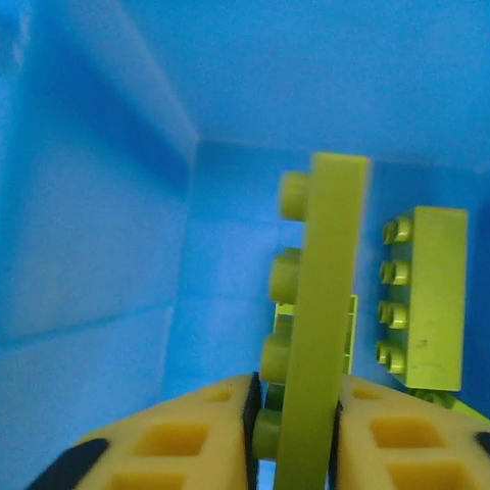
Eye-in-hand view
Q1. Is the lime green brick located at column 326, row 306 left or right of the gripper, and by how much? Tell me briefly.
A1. Something like 0.2 inches right.

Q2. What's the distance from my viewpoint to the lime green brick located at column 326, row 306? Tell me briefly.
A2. Approximately 2.7 inches.

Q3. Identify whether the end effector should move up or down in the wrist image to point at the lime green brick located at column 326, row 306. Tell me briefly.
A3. That's a move up.

